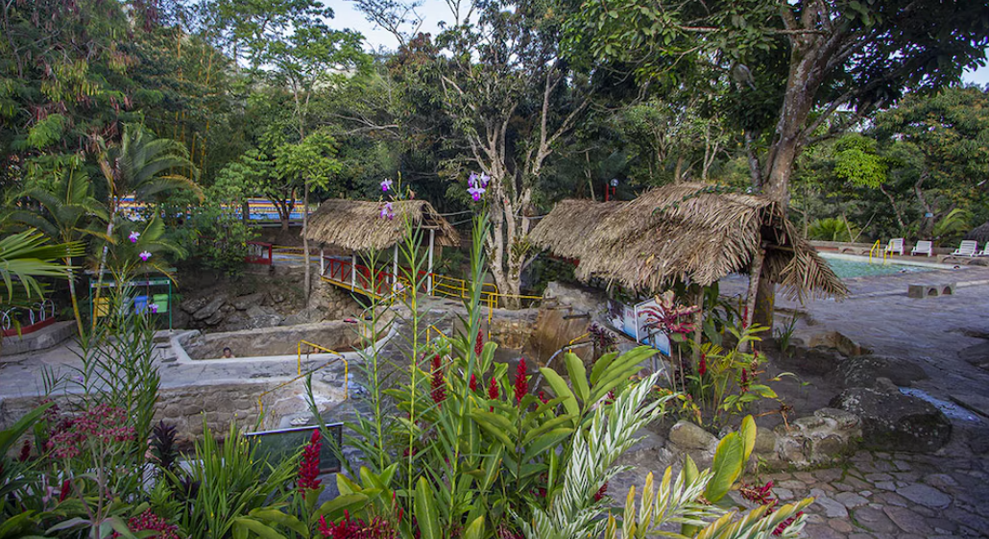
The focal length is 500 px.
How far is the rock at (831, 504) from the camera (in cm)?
353.7
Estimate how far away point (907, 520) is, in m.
3.349
